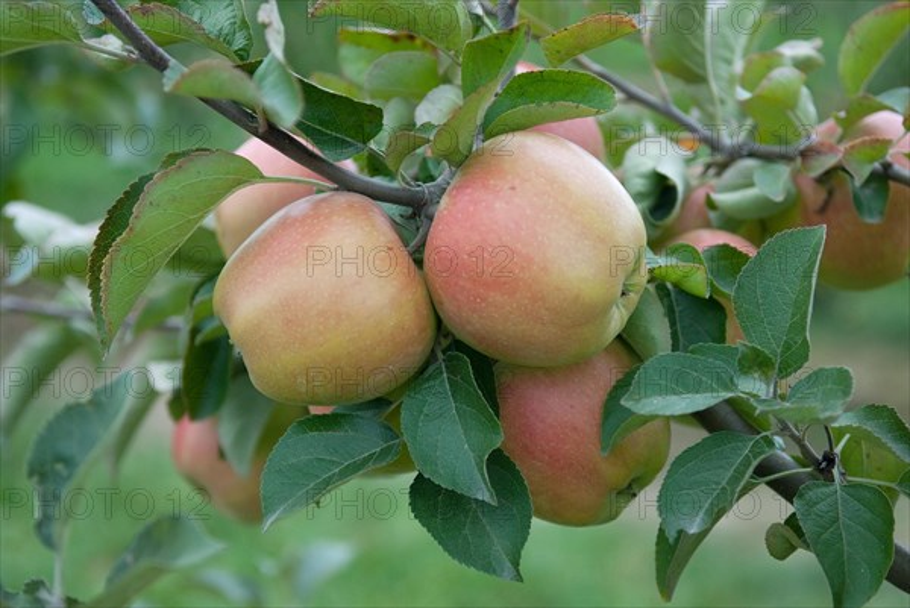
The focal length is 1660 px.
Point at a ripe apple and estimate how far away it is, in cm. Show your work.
Position in the image: (536, 252)
Edge pixels: (517, 134), (551, 364)
Apparent size = √((551 - 517)² + (364 - 134)²) = 232 px
Physical size ≈ 7.5 cm
Depth = focal length · physical size / apparent size = 1660 · 7.5 / 232 = 53.7 cm
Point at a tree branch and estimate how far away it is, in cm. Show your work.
Position in the image: (790, 481)
Edge pixels: (706, 410), (909, 578)
Apparent size = √((909 - 706)² + (578 - 410)²) = 264 px
Physical size ≈ 9.0 cm
Depth = focal length · physical size / apparent size = 1660 · 9.0 / 264 = 56.6 cm
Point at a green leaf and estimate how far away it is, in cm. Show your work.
Position in the image: (155, 228)
Edge pixels: (93, 310), (220, 152)
Apparent size = √((220 - 93)² + (310 - 152)²) = 203 px
Physical size ≈ 6.4 cm
Depth = focal length · physical size / apparent size = 1660 · 6.4 / 203 = 52.3 cm
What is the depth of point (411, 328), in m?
0.547
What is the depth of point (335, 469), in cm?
54.4
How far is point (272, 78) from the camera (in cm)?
49.2
